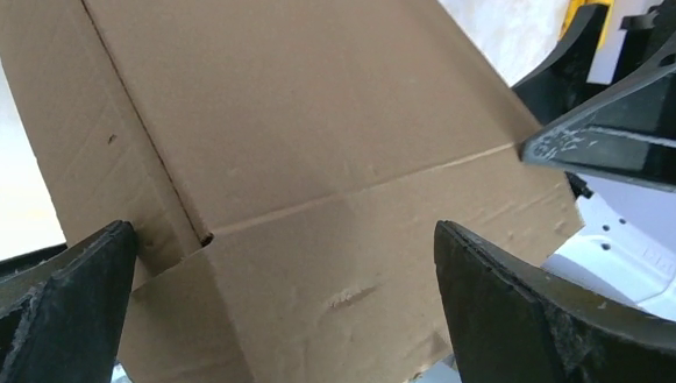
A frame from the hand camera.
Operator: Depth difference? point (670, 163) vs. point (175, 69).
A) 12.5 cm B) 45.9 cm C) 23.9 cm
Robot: A
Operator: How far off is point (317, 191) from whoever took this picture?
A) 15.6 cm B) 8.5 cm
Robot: A
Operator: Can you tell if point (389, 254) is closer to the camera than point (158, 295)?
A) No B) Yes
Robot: A
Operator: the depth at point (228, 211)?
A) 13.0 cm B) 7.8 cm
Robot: A
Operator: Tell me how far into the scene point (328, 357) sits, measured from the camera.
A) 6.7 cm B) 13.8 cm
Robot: B
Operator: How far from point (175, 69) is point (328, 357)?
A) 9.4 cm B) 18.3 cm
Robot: A
